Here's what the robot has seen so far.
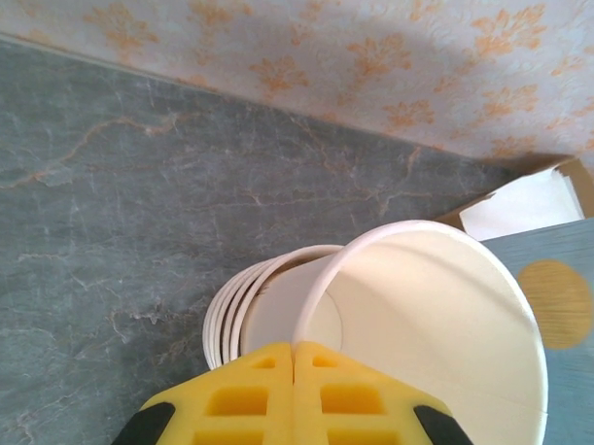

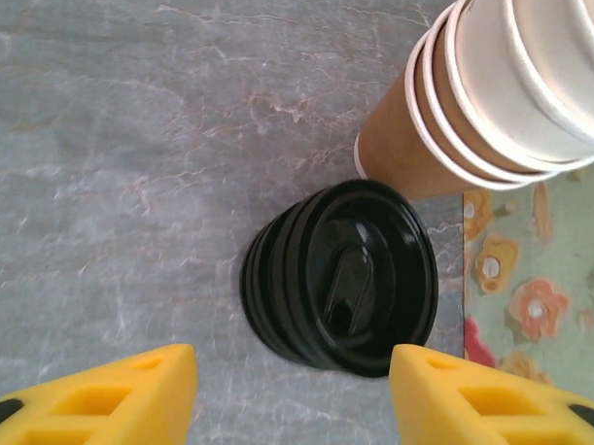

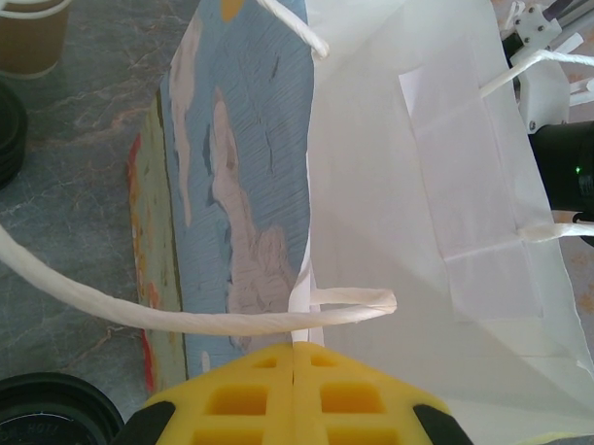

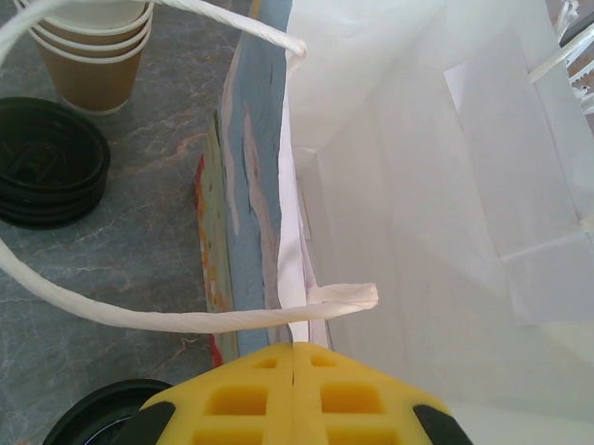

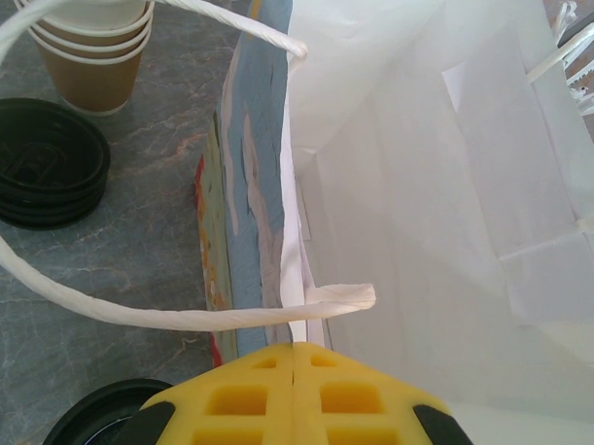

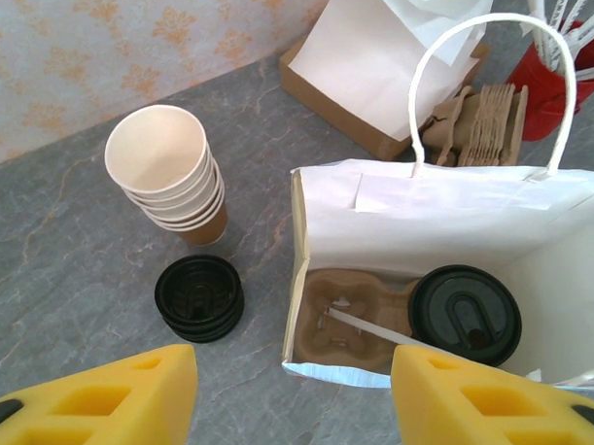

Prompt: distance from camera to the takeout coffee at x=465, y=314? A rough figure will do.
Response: roughly 319 millimetres

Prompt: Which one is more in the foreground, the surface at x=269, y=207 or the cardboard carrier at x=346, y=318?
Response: the cardboard carrier at x=346, y=318

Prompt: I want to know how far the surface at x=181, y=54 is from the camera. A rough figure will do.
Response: roughly 535 millimetres

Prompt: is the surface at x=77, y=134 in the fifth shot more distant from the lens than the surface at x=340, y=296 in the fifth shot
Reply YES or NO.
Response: YES

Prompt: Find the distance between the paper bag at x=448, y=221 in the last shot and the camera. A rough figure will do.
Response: roughly 283 millimetres

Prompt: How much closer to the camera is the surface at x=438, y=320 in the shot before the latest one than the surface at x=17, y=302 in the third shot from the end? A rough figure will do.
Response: 79 millimetres

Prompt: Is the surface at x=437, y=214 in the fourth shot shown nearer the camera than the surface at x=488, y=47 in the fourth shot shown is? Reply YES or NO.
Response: NO

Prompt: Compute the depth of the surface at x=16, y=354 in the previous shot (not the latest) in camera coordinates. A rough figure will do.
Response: roughly 270 millimetres

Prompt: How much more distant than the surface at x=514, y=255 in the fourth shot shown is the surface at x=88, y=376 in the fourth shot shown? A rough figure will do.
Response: roughly 100 millimetres

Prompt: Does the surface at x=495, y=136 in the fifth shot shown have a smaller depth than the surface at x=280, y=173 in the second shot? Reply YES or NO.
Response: YES

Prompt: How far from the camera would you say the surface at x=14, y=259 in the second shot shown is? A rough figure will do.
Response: roughly 198 millimetres

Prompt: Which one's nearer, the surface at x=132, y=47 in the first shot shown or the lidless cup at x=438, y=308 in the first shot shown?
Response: the lidless cup at x=438, y=308 in the first shot shown

